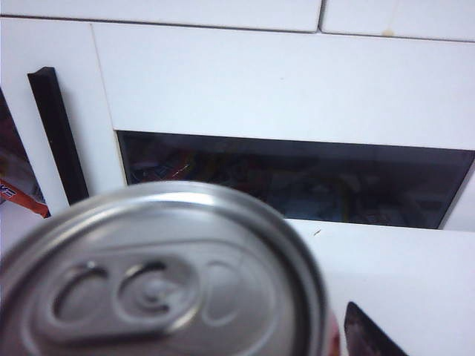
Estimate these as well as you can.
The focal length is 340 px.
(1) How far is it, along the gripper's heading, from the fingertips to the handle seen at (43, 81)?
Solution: about 13.4 centimetres
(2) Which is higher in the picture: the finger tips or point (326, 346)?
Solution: the finger tips
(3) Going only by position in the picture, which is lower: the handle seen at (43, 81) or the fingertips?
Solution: the fingertips
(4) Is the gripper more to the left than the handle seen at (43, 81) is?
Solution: nope
